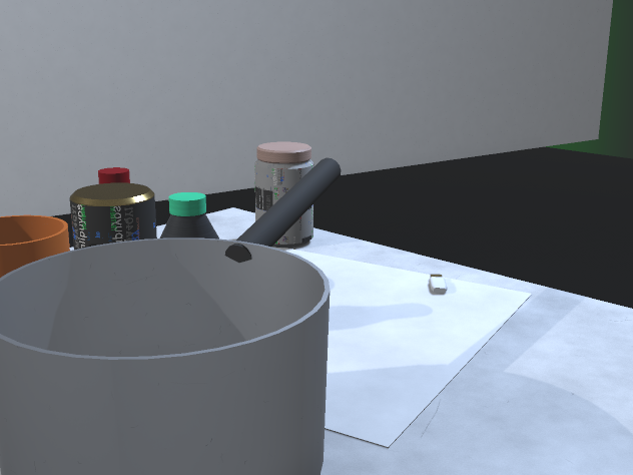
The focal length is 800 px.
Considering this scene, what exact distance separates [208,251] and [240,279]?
3.0 centimetres

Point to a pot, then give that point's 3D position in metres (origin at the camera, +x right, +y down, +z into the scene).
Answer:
(163, 397), at (-0.074, 0.077, 0.387)

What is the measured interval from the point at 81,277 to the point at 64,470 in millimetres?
171

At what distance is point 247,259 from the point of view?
0.559m

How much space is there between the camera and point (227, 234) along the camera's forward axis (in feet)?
3.231

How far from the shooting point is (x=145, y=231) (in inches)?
28.26

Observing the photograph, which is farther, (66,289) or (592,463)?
(66,289)

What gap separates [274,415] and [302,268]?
126 millimetres

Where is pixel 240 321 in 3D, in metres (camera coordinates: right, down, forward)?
(-0.054, 0.060, 0.574)

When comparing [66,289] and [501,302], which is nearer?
[66,289]

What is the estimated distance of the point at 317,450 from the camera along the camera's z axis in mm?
472

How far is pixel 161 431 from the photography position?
39.2cm

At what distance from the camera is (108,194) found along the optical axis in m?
0.712

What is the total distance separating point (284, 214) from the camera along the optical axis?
0.606 metres

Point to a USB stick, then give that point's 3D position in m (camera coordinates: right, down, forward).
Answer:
(438, 284), at (0.121, 0.047, 0.794)

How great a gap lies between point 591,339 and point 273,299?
0.302 m

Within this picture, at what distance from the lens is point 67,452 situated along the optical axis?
0.400m

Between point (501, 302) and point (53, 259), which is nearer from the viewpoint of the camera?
point (53, 259)

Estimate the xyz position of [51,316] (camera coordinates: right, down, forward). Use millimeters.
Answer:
(-175, 52, 531)
